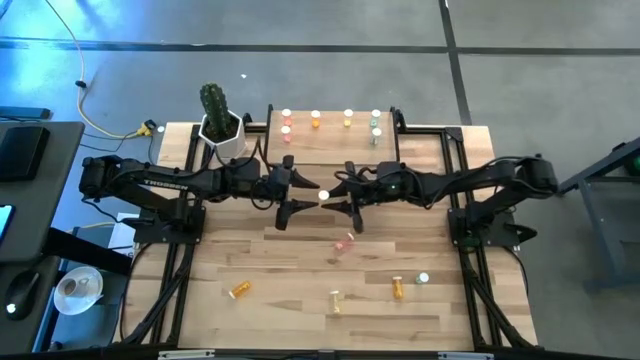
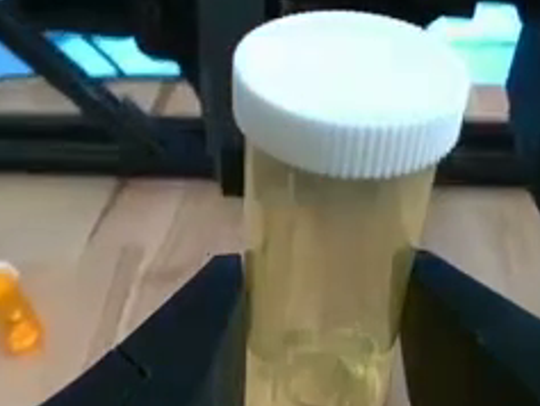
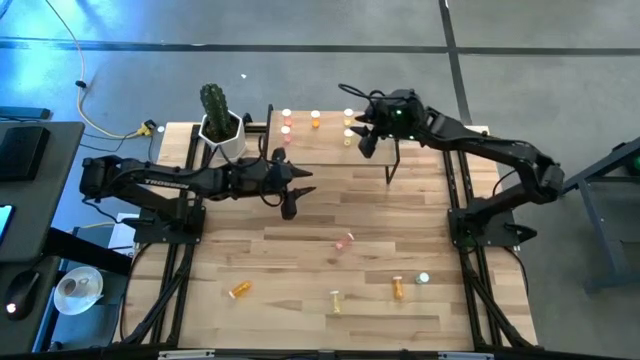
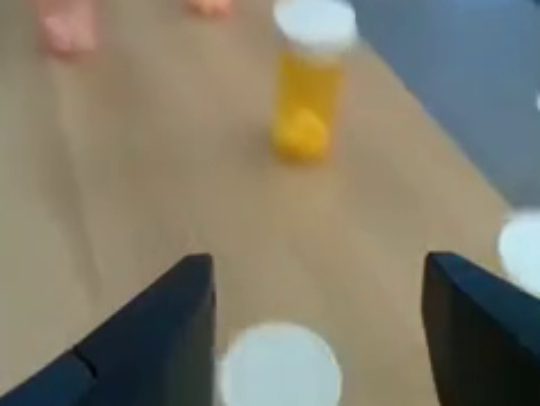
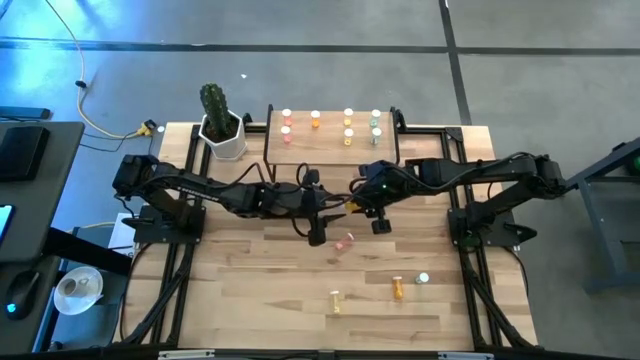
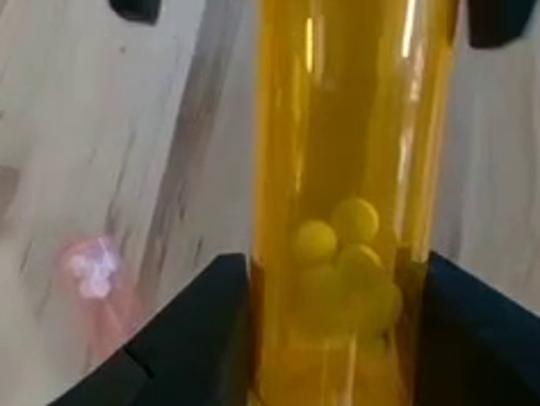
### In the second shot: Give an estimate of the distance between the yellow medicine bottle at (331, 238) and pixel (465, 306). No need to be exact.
around 2 cm

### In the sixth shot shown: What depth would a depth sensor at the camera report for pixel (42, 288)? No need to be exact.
around 29 cm

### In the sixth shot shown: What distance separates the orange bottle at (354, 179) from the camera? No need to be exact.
around 9 cm

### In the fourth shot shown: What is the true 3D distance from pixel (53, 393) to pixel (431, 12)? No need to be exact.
around 196 cm

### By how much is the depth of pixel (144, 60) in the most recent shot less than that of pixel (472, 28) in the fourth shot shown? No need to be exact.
155 cm

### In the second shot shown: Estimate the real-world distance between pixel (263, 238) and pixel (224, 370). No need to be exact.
around 2 cm

